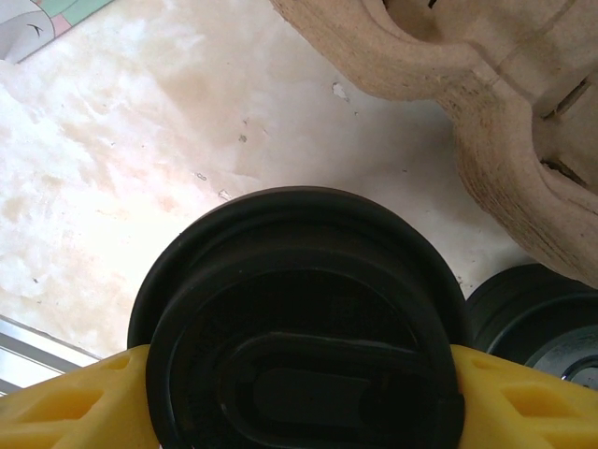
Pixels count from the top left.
### Find the distance between the cup carrier seen at (486, 123) and point (405, 90).
A) 0.01 meters
B) 0.03 meters
C) 0.11 meters
D) 0.06 meters
B)

### depth from camera for the cup carrier seen at (486, 123)
A) 0.07 meters
B) 0.12 meters
B)

### The tabletop seen at (121, 159) is how far from the camera?
A) 0.10 meters
B) 0.05 meters
C) 0.41 meters
D) 0.20 meters
D)

### If I'm looking through this camera, how far away is the takeout coffee seen at (299, 327)?
A) 0.04 meters
B) 0.08 meters
B)

### Which of these two is further from the camera: point (114, 158), point (405, 90)?
A) point (405, 90)
B) point (114, 158)
B)

